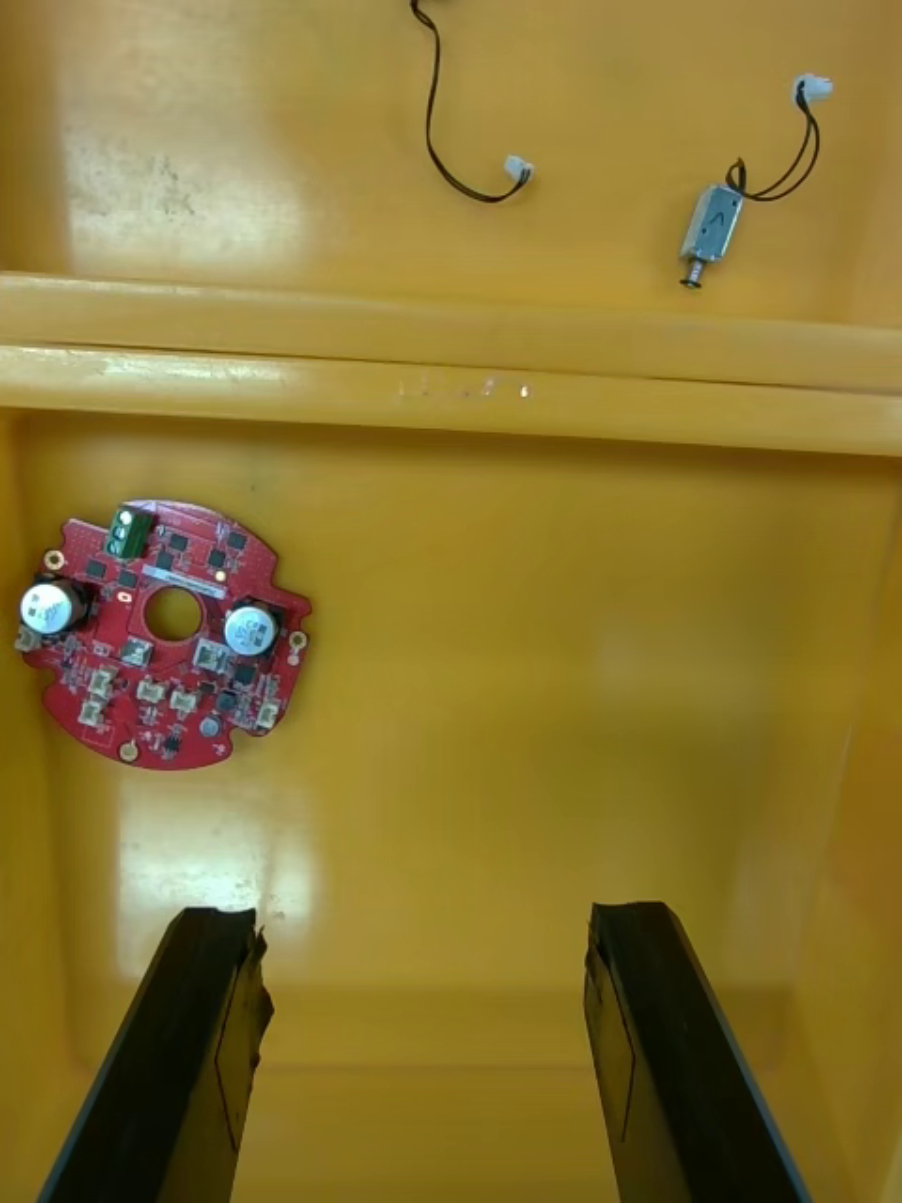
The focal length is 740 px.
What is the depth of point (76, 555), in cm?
24.3
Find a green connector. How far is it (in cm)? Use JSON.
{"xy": [130, 532], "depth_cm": 23.4}
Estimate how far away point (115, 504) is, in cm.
24.5
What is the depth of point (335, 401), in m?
0.178
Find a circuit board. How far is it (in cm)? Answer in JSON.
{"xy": [111, 683], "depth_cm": 24.6}
